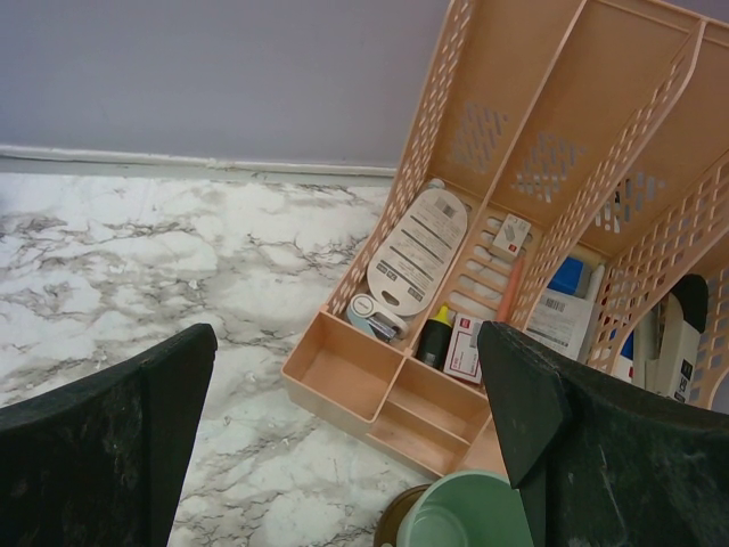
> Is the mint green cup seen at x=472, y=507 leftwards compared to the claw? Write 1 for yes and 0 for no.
0
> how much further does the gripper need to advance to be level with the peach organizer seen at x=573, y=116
28.9 cm
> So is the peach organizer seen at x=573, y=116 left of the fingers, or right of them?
right
